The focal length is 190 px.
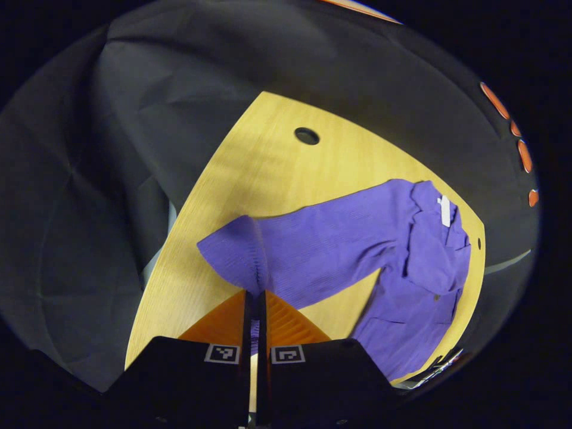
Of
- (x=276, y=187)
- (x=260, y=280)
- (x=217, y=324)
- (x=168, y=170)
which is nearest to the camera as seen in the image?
(x=217, y=324)

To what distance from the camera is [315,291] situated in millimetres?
255

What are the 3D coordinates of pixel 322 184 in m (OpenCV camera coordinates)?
(0.067, -0.061, 0.336)

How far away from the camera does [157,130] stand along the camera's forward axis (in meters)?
0.400

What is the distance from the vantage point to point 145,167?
0.520 m

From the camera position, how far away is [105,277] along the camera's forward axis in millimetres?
356

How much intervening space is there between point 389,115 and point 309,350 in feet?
1.685

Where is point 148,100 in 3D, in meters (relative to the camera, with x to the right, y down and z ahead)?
(-0.325, -0.337, 0.303)

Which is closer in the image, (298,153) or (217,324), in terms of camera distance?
(217,324)

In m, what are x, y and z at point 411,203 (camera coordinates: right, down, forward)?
(0.304, -0.031, 0.385)

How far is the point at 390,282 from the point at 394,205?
17.8cm

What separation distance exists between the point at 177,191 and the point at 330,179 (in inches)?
23.87

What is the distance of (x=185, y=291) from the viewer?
205mm

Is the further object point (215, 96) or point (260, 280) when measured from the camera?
point (215, 96)

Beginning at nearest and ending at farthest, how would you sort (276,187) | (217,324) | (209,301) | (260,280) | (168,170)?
(217,324) < (260,280) < (209,301) < (276,187) < (168,170)

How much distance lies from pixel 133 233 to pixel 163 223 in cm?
19.9

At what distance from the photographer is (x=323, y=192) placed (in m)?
0.330

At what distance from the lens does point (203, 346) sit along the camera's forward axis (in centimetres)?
5.9

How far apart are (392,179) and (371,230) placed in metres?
0.184

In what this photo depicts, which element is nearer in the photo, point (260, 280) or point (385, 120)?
point (260, 280)

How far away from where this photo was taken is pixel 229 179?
0.289 m

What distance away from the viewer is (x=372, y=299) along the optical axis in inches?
10.85

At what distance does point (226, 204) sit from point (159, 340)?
0.235 meters
